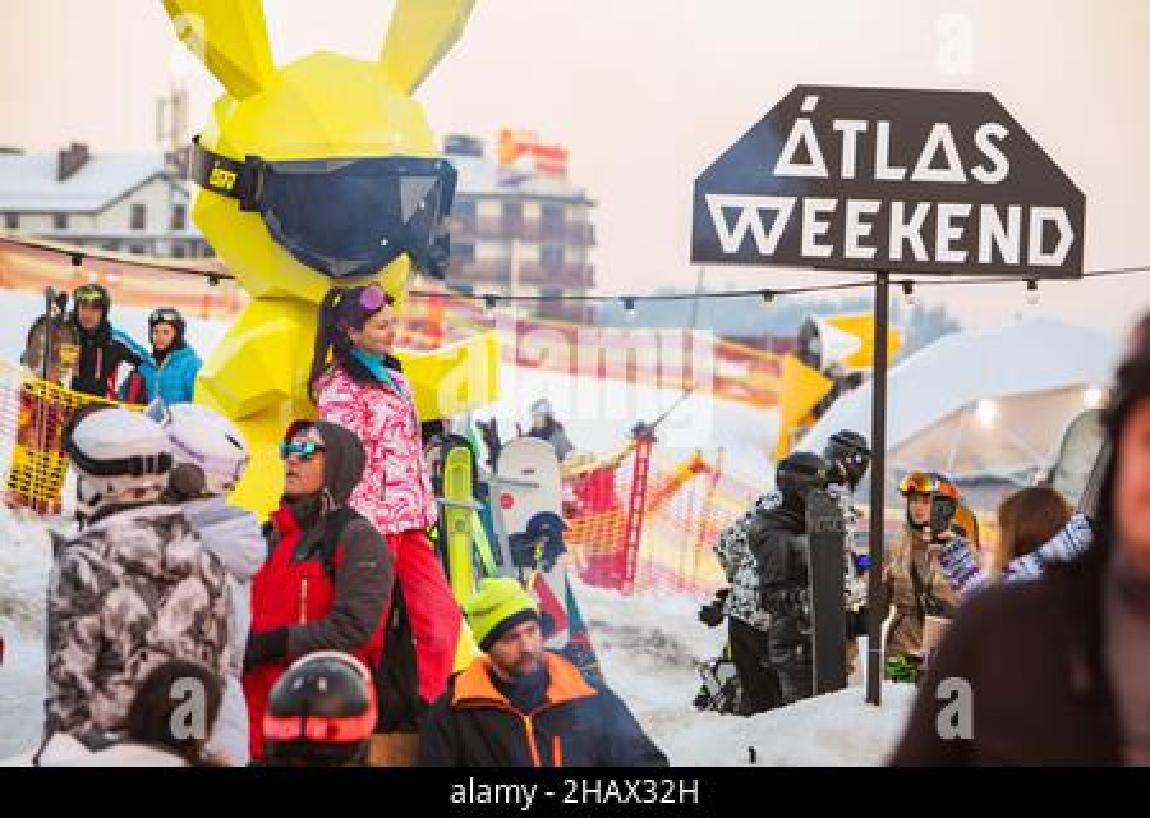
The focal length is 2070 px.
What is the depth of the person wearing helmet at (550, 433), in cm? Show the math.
Endpoints: (533, 403), (565, 460)
Physical size: about 30.9 cm
Size in pixels = sqrt((565 - 533)^2 + (460 - 403)^2) = 65 px
Depth = focal length * physical size / size in pixels = 2070 * 30.9 / 65 = 984.0 cm
